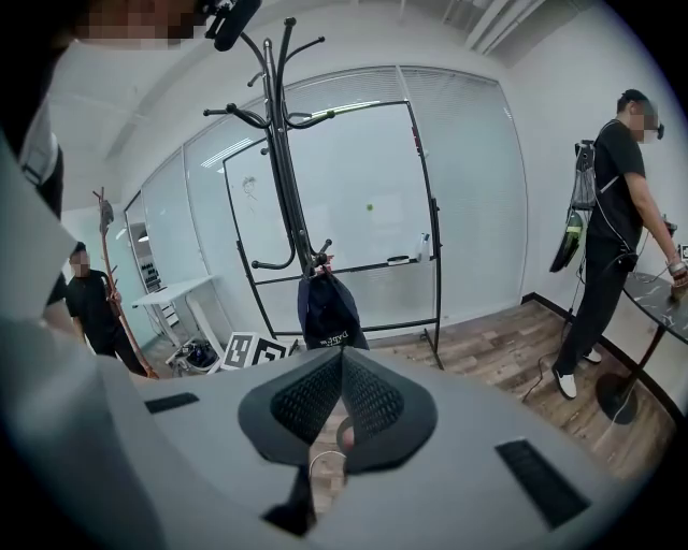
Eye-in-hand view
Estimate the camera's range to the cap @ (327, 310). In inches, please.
13.4
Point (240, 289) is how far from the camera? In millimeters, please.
1449
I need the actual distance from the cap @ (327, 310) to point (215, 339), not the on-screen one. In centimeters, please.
171.8
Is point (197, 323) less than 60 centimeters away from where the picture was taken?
No.
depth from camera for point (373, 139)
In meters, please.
0.689
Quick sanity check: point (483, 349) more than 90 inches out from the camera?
No.
